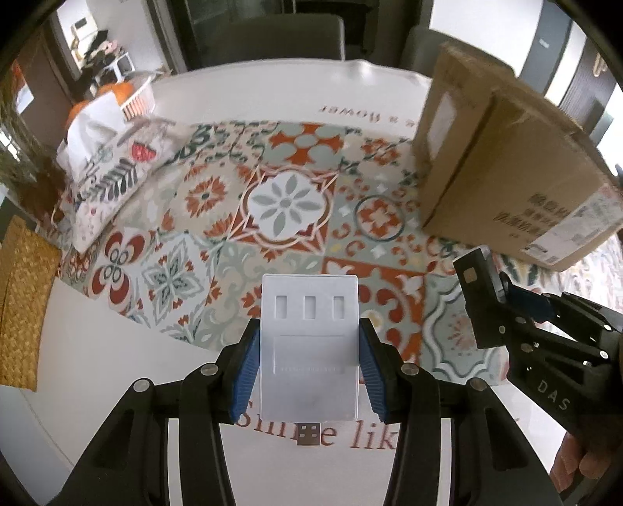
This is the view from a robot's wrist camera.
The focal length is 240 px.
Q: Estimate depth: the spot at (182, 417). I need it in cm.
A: Around 4.8 cm
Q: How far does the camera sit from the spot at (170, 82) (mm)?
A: Around 417 mm
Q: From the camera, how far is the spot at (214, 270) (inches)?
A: Around 8.1 in
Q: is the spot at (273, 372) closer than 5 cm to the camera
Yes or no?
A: No
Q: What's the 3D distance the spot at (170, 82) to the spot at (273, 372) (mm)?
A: Around 715 mm
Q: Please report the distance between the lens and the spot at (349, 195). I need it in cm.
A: Around 23.3 cm
